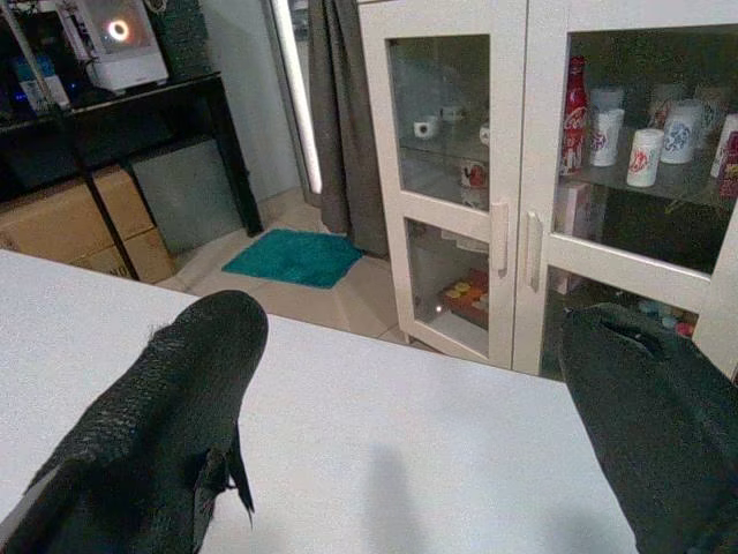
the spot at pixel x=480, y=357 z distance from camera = 105.0 centimetres
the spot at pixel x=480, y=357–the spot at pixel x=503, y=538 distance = 88.6 centimetres
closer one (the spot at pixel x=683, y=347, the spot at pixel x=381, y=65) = The spot at pixel x=683, y=347
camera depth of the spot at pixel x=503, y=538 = 18.6 centimetres
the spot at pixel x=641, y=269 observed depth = 69.2 centimetres
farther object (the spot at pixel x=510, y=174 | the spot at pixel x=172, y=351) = The spot at pixel x=510, y=174
